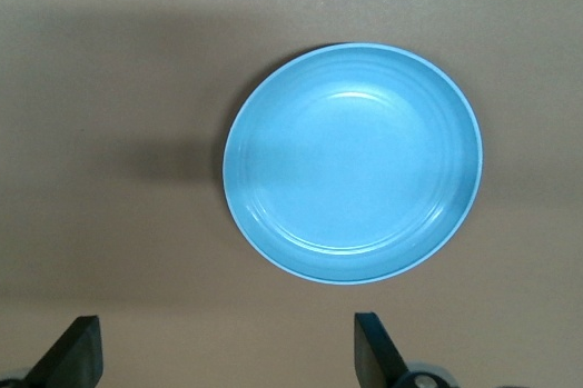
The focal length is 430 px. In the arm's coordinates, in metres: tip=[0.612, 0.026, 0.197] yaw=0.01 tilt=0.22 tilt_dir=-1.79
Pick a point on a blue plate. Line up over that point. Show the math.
Blue plate: pixel (352, 163)
Going straight down, the gripper lands at: (253, 160)
Offset right in the image ~ 0.080 m
Offset up in the image ~ -0.005 m
Image right, in the arm's axes = (cos(yaw), sin(yaw)) = (cos(0.01), sin(0.01)) = (1.000, 0.010)
Image up, in the arm's axes = (-sin(yaw), cos(yaw)) = (-0.010, 1.000)
Move = offset right * image right + offset up * image up = 0.080 * (1.000, 0.010) + (-0.005) * (-0.010, 1.000) = (0.080, -0.004) m
Target = tip + move = (0.612, 0.026) + (0.080, -0.004) = (0.692, 0.022) m
Length of the move = sqrt(0.080**2 + (-0.004)**2) = 0.080 m
Already lined up (within 0.02 m)? 0.080 >= 0.02, so no
